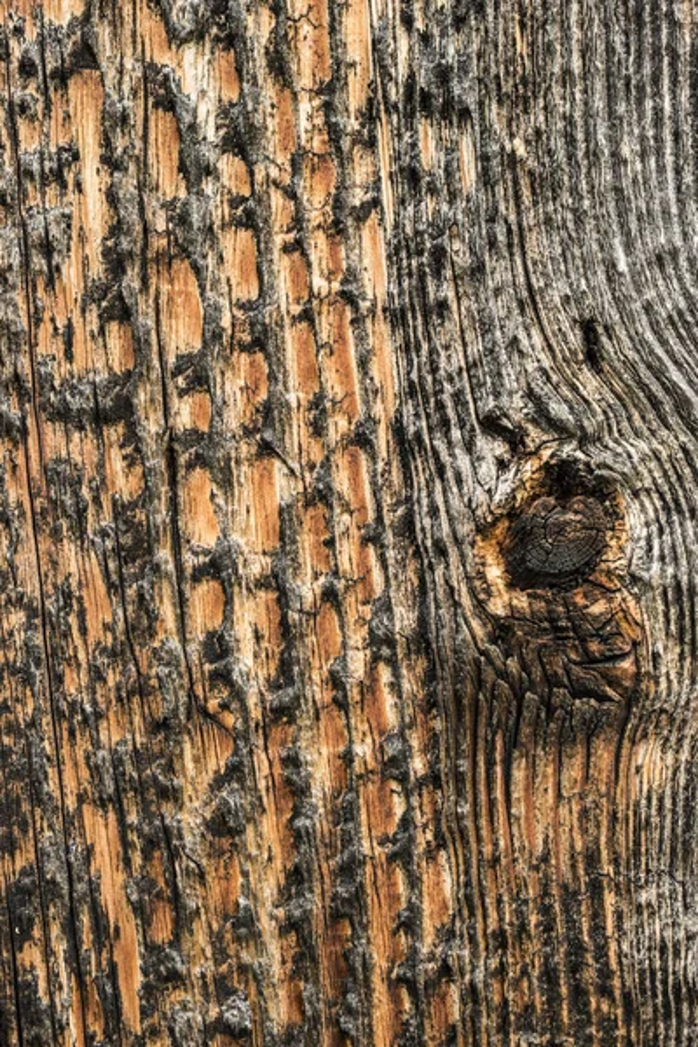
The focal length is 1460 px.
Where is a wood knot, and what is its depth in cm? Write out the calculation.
Location: (557, 541)
Edges: (510, 574), (602, 508)
Apparent size = sqrt((602 - 510)^2 + (574 - 508)^2) = 113 px
Real size ≈ 2.5 cm
Distance from the camera = focal length * real size / apparent size = 1460 * 2.5 / 113 = 32.3 cm
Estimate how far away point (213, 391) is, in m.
0.33
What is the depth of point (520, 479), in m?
0.32
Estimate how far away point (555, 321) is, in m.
0.33
